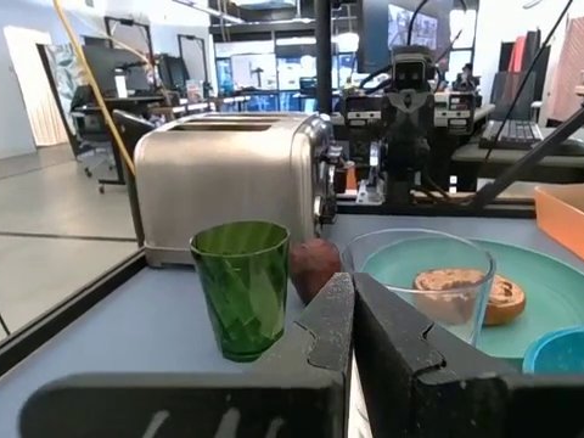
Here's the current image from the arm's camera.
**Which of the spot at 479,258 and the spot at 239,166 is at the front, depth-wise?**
spot at 479,258

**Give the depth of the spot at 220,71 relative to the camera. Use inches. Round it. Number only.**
193

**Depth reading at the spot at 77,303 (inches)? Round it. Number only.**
19

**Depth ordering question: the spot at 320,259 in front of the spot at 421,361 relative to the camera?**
no

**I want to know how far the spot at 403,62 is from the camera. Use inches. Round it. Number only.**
22

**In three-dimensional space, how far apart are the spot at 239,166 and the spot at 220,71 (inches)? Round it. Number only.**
189

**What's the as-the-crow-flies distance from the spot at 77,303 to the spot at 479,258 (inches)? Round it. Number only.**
18

